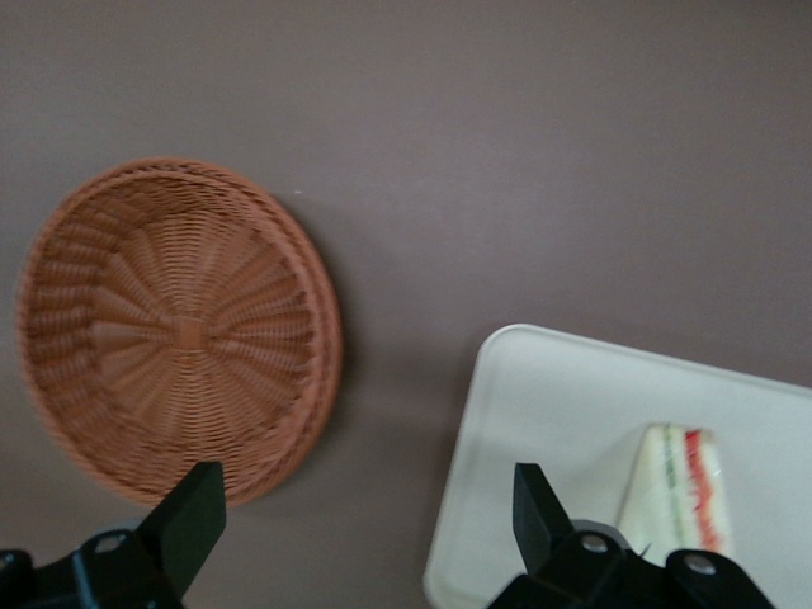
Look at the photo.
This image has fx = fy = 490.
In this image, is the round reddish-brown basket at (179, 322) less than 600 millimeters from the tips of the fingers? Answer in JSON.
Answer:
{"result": true}
